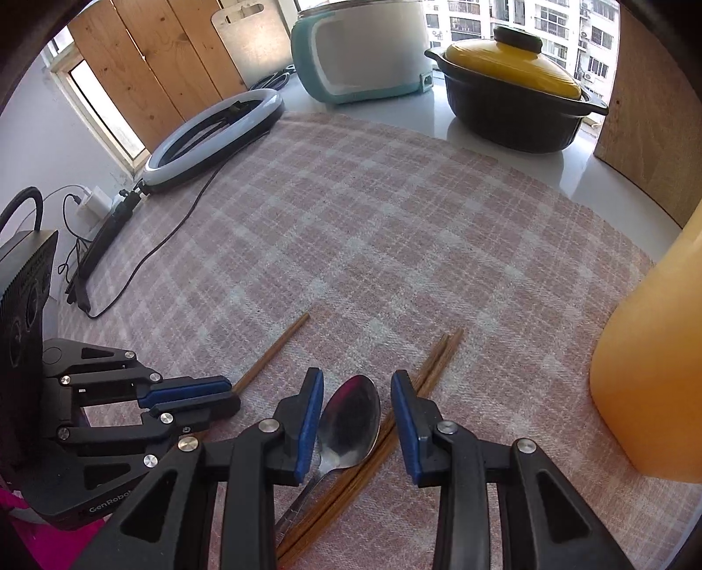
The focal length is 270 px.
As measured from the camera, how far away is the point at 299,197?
0.211 meters

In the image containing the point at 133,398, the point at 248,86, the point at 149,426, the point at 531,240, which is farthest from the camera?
the point at 248,86

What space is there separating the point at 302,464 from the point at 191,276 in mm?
196

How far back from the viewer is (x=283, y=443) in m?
0.074

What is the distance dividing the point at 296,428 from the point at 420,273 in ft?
0.380

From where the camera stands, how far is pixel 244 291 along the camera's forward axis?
7.16 inches

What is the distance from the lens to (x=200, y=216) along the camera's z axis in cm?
23.7

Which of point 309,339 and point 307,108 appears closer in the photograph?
point 309,339

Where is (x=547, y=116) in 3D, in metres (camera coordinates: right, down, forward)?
(0.163, -0.158, 0.139)

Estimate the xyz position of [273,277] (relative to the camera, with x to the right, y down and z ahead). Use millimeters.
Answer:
(-56, -19, 181)

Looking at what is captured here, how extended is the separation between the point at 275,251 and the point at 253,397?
4.10 inches

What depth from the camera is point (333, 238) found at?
18.4 cm

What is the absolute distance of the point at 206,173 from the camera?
0.905 feet

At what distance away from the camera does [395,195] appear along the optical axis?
0.627 feet

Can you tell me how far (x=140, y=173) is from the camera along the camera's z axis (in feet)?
1.187

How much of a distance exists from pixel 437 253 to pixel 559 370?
0.344ft

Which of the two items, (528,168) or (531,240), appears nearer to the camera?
(531,240)

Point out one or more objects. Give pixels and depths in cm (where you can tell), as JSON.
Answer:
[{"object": "teal appliance", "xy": [360, 48]}, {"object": "ring light", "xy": [210, 136]}, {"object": "metal spoon", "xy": [351, 416], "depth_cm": 12.3}, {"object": "yellow lid", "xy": [507, 64]}]
